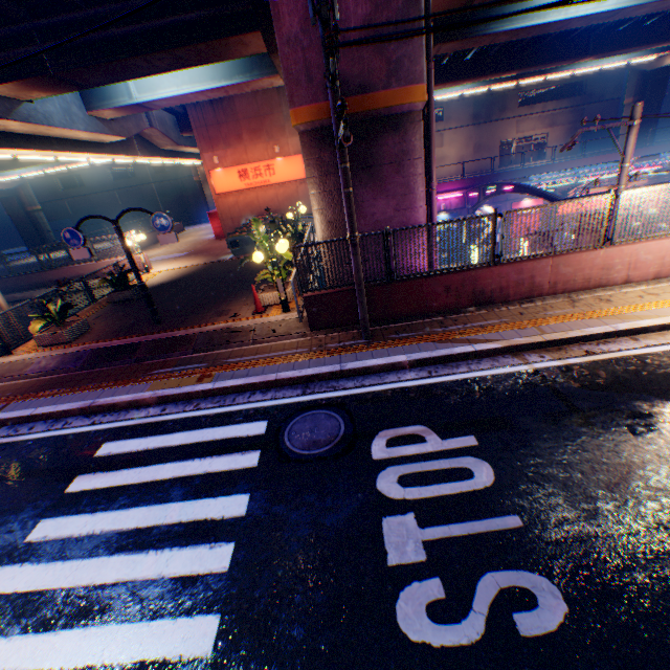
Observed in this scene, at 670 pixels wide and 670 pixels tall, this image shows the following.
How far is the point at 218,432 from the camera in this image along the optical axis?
20.0 feet

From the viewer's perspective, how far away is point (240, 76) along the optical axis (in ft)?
50.4

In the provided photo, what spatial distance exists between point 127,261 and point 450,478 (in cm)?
2031

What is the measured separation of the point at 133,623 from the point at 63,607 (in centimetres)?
99

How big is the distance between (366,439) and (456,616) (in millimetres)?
2504

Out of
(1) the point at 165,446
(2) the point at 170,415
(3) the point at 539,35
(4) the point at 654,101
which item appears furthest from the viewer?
(4) the point at 654,101

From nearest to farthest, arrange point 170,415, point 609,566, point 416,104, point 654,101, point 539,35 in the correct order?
point 609,566
point 170,415
point 416,104
point 539,35
point 654,101

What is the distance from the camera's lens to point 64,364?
363 inches

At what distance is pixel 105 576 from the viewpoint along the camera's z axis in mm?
4059

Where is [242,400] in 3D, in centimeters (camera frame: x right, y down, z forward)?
(-190, 134, 688)

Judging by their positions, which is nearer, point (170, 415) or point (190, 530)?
point (190, 530)

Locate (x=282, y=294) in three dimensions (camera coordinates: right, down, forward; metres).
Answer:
(-1.62, -1.24, 10.30)

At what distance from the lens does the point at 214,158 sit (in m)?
23.2

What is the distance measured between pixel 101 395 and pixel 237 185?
2063 cm

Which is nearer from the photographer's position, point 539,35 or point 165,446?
point 165,446

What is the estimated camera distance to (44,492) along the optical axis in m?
5.46

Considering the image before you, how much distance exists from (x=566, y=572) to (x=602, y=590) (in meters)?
0.28

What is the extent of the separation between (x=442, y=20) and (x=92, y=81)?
14363 mm

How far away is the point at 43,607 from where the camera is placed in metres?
3.85

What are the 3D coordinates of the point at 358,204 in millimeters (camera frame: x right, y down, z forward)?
(627, -3471, 8922)

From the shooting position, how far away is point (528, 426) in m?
5.08

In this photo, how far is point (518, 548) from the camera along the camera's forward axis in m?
3.61

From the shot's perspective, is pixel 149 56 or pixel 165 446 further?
pixel 149 56
